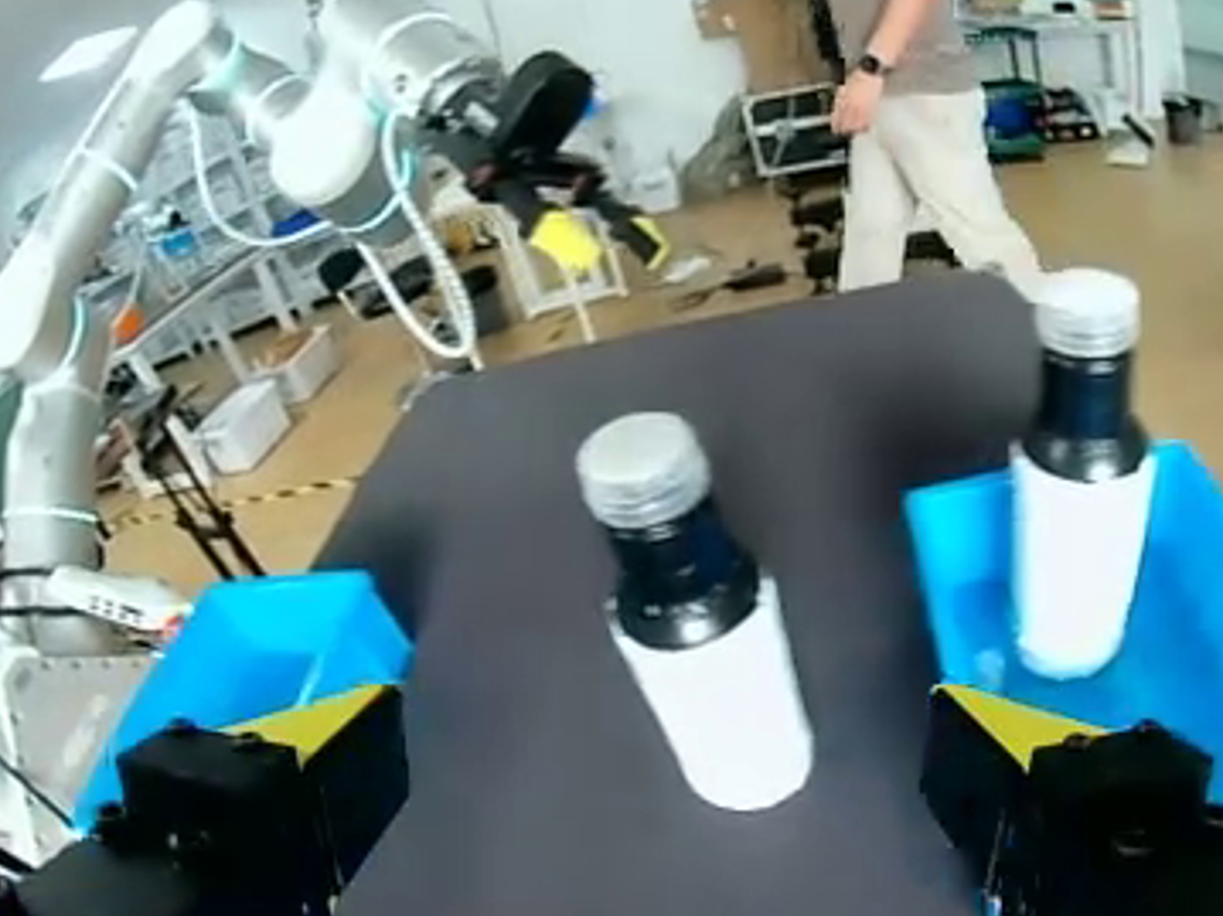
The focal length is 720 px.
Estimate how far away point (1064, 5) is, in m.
3.328
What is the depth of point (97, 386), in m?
0.619
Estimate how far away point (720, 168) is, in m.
3.849
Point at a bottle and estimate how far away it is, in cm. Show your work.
Location: (693, 611)
Edges: (620, 652), (768, 575)
Size in pixels = sqrt((768 - 620)^2 + (652 - 575)^2) = 167 px
Actual size: about 6.2 cm
Distance = focal length * actual size / size in pixels = 720 * 6.2 / 167 = 26.7 cm
